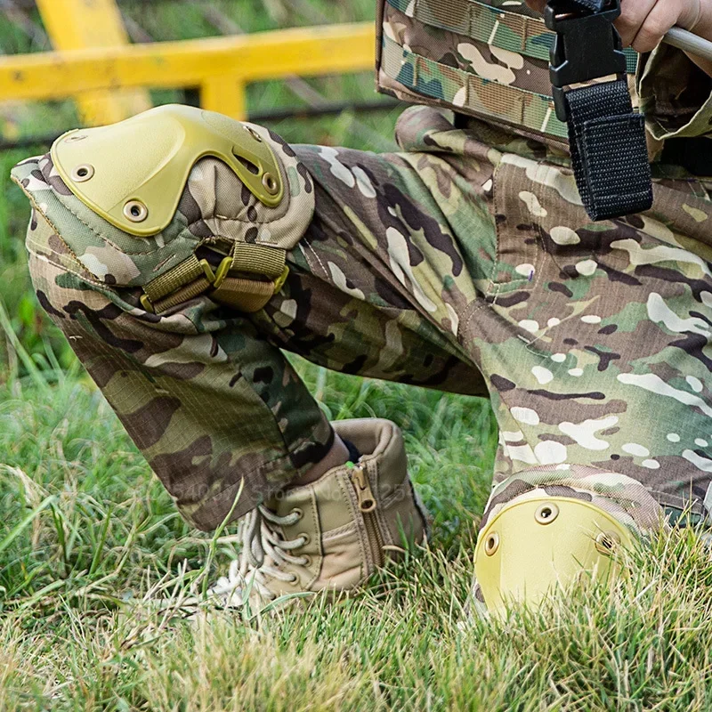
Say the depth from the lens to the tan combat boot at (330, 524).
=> 120.2 centimeters
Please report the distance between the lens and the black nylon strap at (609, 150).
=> 104.0 centimeters
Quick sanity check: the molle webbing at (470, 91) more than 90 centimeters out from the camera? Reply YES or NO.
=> YES
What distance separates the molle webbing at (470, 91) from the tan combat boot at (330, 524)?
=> 31.6 centimeters
